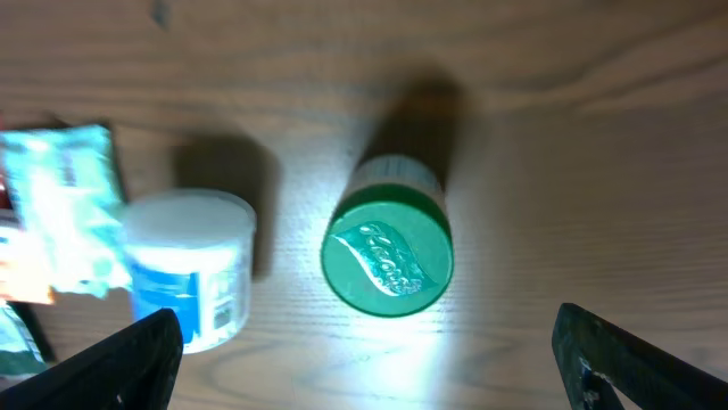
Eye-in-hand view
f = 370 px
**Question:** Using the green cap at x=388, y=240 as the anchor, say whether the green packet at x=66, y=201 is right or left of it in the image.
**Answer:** Left

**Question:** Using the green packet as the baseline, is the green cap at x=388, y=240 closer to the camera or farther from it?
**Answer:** Closer

